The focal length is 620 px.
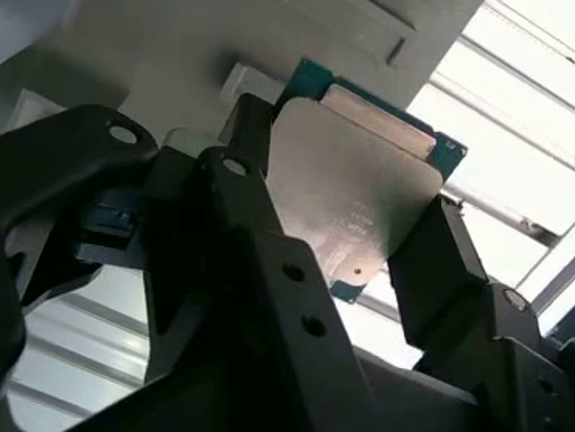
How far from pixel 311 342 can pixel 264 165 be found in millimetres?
52

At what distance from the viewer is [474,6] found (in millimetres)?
247

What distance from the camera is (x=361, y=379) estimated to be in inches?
2.88

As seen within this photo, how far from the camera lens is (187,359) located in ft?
0.298

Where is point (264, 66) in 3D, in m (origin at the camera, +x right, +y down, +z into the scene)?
(-0.009, -0.064, 0.260)

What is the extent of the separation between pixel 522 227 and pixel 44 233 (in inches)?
10.51

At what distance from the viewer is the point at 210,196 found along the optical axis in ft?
0.325

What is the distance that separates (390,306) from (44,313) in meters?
0.189

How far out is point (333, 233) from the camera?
14.7 cm

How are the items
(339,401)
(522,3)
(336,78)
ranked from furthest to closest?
(522,3) → (336,78) → (339,401)

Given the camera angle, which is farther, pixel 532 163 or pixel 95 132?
pixel 532 163

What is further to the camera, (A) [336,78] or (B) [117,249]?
(A) [336,78]

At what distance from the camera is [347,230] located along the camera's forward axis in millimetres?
147

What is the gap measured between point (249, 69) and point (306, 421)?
0.205m

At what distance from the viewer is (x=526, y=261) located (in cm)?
31.7

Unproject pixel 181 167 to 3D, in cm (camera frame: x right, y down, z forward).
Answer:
(-1.9, -0.9, 11.3)

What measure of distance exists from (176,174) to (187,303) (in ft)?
0.083

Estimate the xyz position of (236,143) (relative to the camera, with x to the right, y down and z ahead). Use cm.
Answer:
(-1.0, -1.4, 12.3)

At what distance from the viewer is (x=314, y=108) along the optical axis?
0.432 ft

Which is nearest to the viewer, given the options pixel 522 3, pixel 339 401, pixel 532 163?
pixel 339 401

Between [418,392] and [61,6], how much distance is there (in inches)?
8.29

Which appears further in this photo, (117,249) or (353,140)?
(353,140)

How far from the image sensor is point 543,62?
26.5cm
